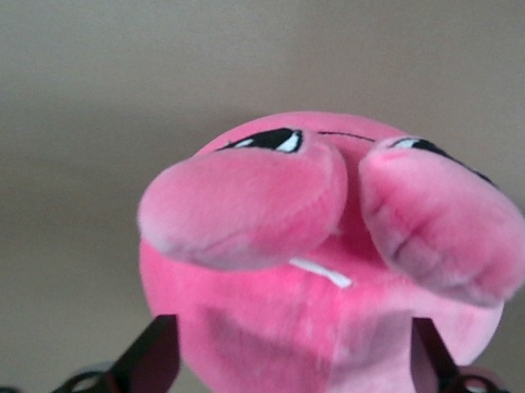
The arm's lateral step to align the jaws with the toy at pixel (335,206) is 1.3 cm right.
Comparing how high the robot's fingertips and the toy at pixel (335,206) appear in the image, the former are lower.
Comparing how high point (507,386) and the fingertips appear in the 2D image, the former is lower.
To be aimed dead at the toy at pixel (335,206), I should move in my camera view up.
